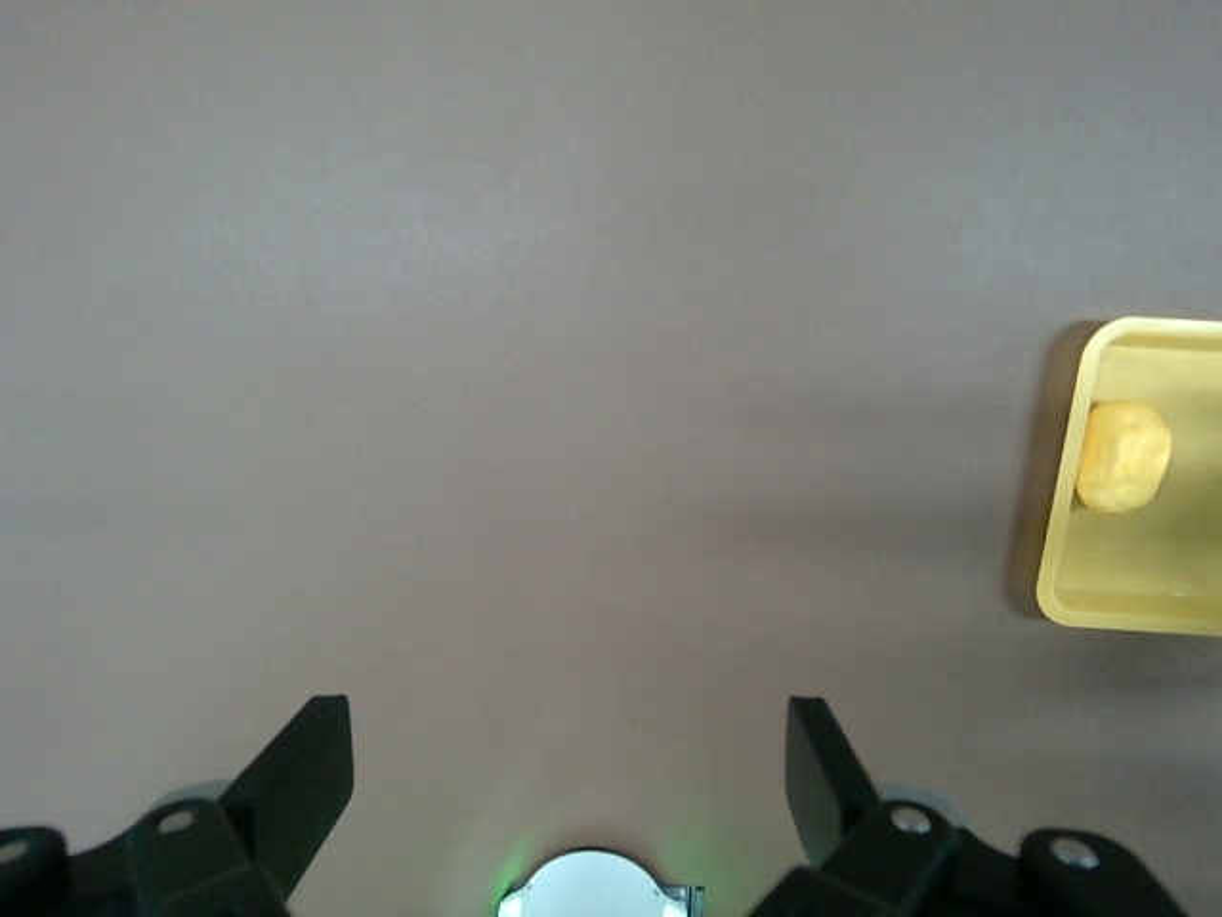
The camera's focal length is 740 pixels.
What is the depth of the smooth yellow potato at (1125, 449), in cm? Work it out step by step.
True size ≈ 9.1 cm
Opposite edges: (1113, 512), (1135, 402)
Size in the image = √((1135 − 1113)² + (512 − 402)²) = 112 px
Distance = focal length × true size ÷ size in the image = 740 × 9.1 ÷ 112 = 60.1 cm
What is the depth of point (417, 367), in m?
0.635
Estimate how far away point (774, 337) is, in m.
0.615
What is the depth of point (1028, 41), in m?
0.559
